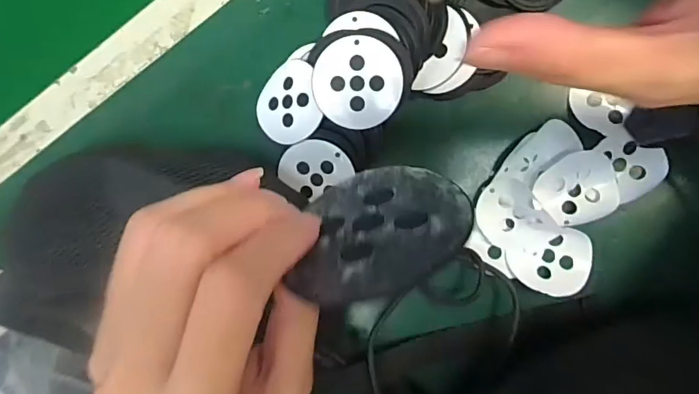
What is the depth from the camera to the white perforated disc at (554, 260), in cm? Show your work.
Opposite edges: (505, 258), (593, 258)
Real size across the line of sight ≈ 6.4 cm
Size in the image = 593 - 505 = 88 px
Focal length ≈ 460 px
Depth = focal length · real size / size in the image = 460 · 6.4 / 88 = 33.5 cm
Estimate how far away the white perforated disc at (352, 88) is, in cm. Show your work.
Opposite edges: (357, 35), (357, 130)
Real size across the line of sight ≈ 6.6 cm
Size in the image = 130 - 35 = 95 px
Depth = focal length · real size / size in the image = 460 · 6.6 / 95 = 32.0 cm
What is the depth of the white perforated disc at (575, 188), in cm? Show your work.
Opposite edges: (535, 199), (614, 170)
Real size across the line of sight ≈ 6.0 cm
Size in the image = √((614 - 535)² + (199 - 170)²) = 84 px
Depth = focal length · real size / size in the image = 460 · 6.0 / 84 = 32.9 cm
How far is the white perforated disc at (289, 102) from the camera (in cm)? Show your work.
Opposite edges: (290, 59), (290, 145)
Real size across the line of sight ≈ 6.4 cm
Size in the image = 145 - 59 = 86 px
Depth = focal length · real size / size in the image = 460 · 6.4 / 86 = 34.2 cm
